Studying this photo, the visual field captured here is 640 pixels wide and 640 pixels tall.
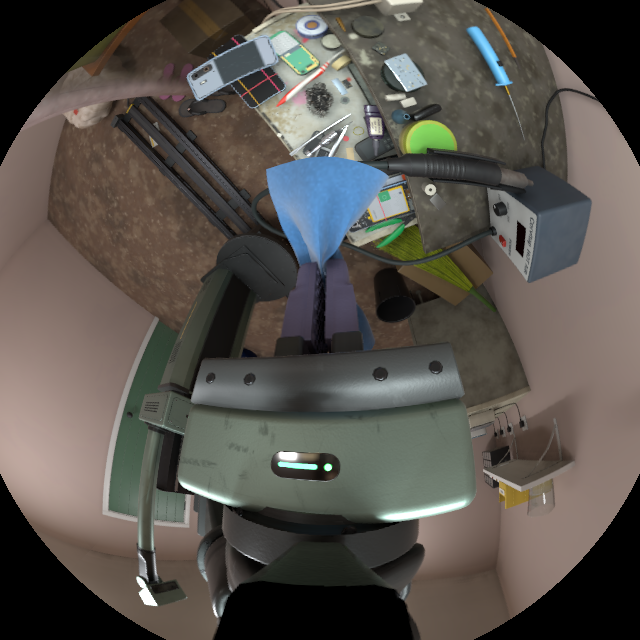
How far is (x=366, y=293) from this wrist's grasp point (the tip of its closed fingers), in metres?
1.378

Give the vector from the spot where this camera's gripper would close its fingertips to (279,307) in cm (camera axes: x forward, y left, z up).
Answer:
(148.0, 31.4, 7.4)

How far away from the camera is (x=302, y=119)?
0.256m

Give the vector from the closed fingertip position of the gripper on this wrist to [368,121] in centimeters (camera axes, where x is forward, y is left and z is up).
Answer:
(11.0, -7.6, 30.8)

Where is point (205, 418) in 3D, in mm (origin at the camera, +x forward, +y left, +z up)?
(61, 39, -34)

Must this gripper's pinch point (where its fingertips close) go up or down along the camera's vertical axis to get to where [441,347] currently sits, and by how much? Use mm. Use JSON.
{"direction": "down", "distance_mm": 30}

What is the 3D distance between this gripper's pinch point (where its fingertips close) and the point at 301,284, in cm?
2.9

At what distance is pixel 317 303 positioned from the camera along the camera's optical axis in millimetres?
101

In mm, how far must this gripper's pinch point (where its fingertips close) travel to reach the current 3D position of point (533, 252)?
325

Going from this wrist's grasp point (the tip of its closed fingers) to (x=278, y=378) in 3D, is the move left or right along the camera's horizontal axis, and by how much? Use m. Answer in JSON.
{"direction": "left", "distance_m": 0.018}

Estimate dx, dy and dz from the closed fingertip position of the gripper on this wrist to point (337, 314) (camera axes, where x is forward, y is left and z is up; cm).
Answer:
(-4.2, -0.2, -1.9)

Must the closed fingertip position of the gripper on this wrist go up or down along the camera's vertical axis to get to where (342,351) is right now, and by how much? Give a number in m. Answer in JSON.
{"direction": "down", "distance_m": 0.033}

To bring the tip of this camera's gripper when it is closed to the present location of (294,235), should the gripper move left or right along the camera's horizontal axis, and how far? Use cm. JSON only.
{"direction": "left", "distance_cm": 2.0}

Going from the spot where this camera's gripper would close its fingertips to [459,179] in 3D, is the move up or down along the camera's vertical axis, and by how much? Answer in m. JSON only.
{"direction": "up", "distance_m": 0.145}

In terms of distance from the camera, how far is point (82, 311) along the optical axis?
103.6 centimetres

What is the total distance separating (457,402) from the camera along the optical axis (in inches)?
1.95

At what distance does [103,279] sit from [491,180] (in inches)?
100.53

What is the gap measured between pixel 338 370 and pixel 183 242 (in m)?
1.470

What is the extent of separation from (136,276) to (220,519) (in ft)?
6.515

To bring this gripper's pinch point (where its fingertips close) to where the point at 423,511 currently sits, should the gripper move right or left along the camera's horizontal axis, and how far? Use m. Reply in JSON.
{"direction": "right", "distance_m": 0.021}
